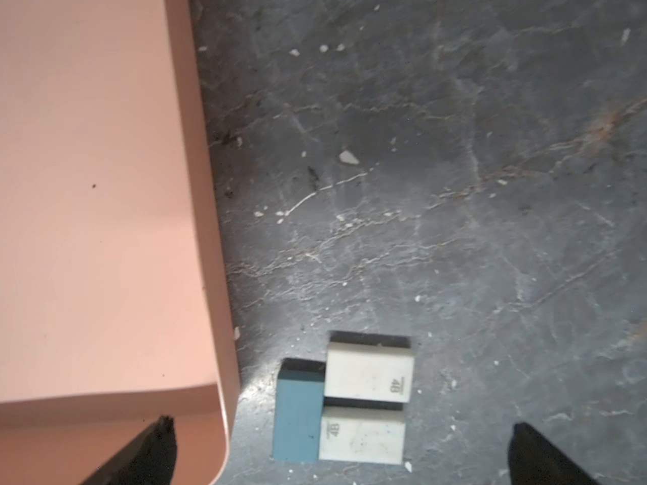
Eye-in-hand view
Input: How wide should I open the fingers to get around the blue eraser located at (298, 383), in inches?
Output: 0.9 in
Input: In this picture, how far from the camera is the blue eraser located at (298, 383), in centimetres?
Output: 17.6 cm
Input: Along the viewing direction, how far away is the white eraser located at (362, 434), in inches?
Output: 7.1 in
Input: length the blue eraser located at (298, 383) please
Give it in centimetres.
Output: 4.7 cm
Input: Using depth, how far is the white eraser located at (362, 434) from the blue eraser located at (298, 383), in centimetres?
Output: 4.3 cm
